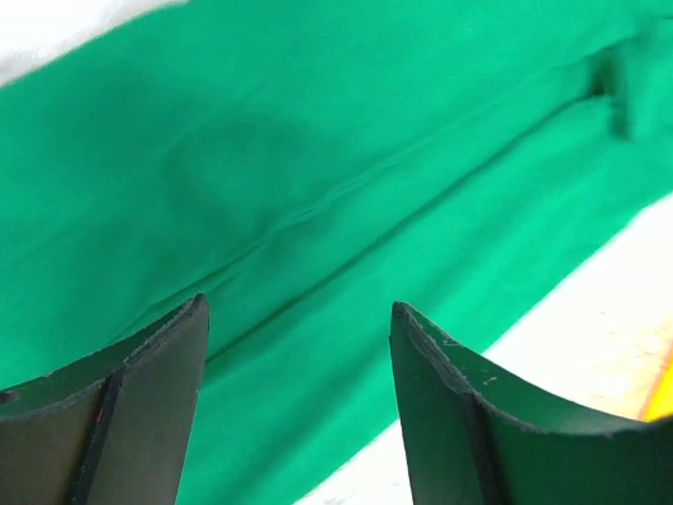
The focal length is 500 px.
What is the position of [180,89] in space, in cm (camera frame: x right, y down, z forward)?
(-5.7, -5.9, 17.7)

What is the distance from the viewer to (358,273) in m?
0.24

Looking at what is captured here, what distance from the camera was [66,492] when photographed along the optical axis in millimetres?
67

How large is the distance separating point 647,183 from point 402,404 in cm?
29.7

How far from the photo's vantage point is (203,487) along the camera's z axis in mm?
232

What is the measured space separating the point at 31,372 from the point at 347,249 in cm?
14.0

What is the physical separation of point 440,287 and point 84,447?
8.83 inches

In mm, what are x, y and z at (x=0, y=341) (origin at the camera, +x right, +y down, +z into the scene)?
(-121, 32, 173)

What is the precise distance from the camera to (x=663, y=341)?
1.467 ft

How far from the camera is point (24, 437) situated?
0.06 meters

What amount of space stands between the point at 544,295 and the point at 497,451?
0.938ft

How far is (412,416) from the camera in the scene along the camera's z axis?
11.7 cm

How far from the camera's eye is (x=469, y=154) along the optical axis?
0.834 feet

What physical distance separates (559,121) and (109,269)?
0.24m

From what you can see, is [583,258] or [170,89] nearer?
[170,89]

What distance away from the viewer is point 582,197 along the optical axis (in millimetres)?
310

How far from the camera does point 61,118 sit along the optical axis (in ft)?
0.53

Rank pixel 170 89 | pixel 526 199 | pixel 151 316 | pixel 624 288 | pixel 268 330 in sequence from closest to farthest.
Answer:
pixel 170 89 < pixel 151 316 < pixel 268 330 < pixel 526 199 < pixel 624 288

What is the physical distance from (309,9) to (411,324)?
134mm

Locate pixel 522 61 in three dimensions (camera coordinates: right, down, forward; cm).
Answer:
(9.4, -9.7, 25.3)

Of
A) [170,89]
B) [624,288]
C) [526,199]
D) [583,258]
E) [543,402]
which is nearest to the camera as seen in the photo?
[543,402]

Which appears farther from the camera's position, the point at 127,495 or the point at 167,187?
the point at 167,187

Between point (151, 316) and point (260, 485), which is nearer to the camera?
point (151, 316)
